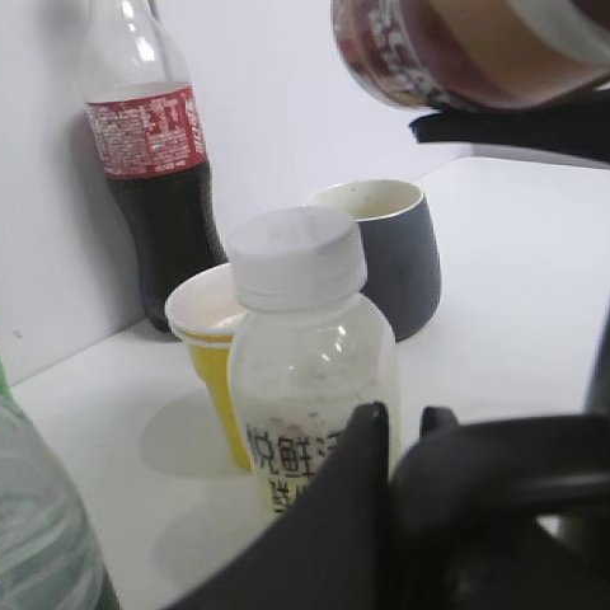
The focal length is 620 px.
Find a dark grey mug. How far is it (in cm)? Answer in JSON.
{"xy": [383, 248], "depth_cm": 36.3}
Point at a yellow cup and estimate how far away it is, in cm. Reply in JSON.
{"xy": [217, 343], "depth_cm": 26.5}
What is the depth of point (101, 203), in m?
0.410
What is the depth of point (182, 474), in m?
0.301
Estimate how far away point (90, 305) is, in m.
0.418
